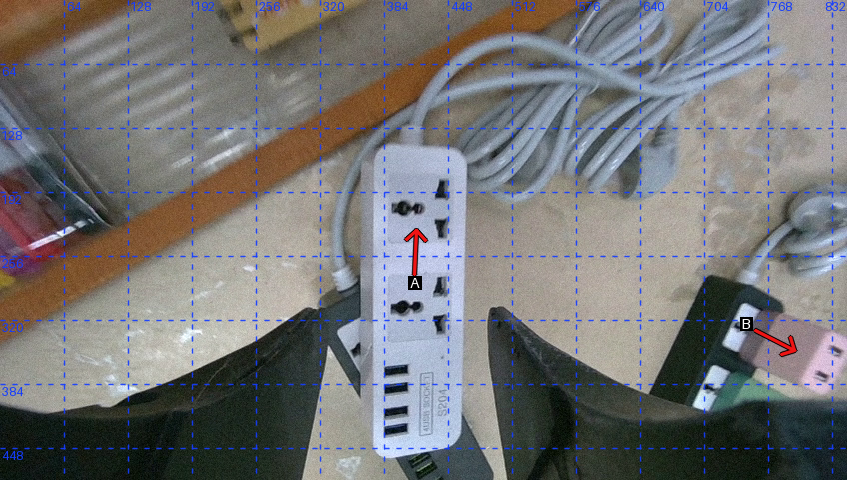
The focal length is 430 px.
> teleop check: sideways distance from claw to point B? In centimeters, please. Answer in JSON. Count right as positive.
{"right_cm": 24.6}
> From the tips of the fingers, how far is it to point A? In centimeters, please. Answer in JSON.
{"answer_cm": 7.0}
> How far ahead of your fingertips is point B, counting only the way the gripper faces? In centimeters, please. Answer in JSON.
{"answer_cm": 5.4}
